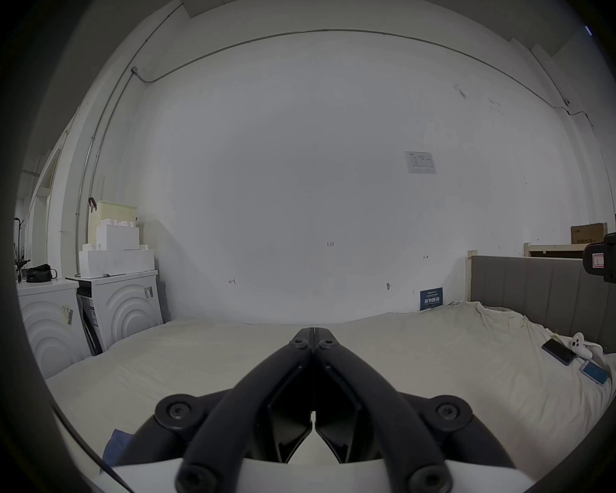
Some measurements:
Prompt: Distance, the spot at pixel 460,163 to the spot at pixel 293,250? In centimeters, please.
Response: They're about 137.9 centimeters apart.

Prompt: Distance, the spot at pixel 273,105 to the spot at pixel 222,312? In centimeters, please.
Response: They're about 153.4 centimeters apart.

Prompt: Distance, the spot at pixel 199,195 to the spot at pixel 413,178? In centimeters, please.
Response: They're about 147.8 centimeters apart.

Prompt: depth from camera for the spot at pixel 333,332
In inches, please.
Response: That's 36.8 inches.

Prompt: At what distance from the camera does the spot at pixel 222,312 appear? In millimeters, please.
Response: I'd estimate 1210 millimeters.

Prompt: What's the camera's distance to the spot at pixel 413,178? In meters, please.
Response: 1.117 meters or so.

